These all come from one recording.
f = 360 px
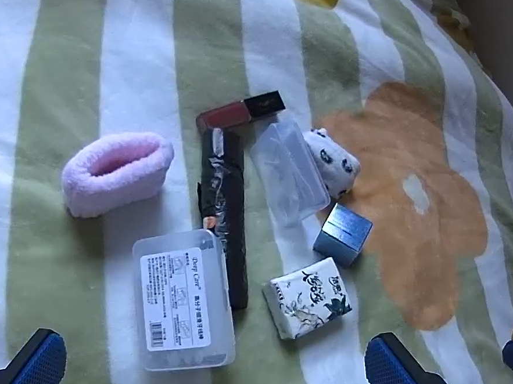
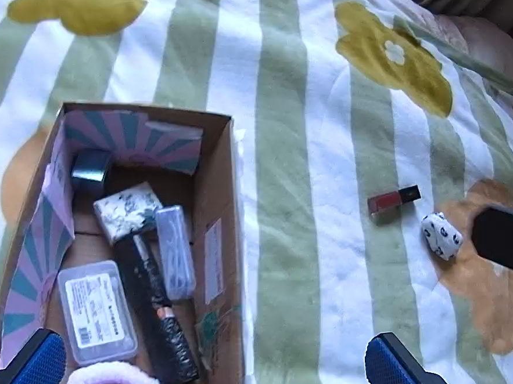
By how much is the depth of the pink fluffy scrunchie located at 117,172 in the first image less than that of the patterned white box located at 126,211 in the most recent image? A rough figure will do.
13 cm.
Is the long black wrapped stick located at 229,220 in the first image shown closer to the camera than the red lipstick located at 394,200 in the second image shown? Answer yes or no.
Yes.
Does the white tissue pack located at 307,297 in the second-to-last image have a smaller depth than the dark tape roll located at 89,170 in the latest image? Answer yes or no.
Yes.
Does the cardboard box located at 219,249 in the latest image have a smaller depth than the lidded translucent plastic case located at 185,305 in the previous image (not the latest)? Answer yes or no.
No.
